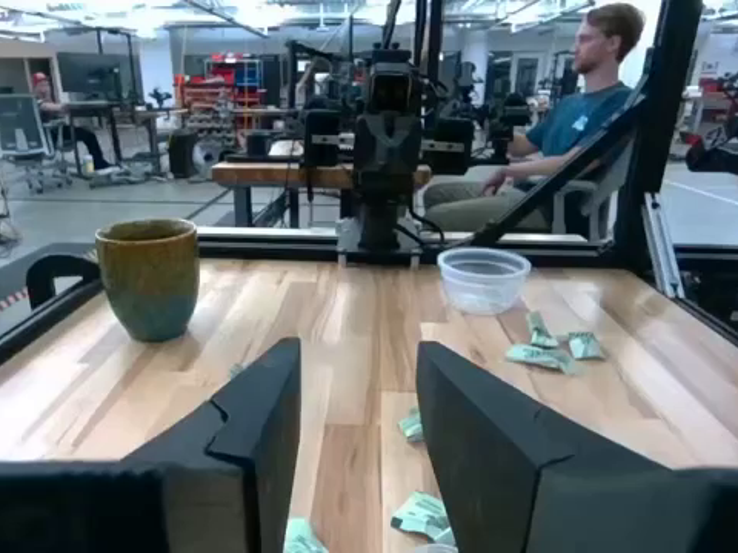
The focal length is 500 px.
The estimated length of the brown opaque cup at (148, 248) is 13.1 centimetres.
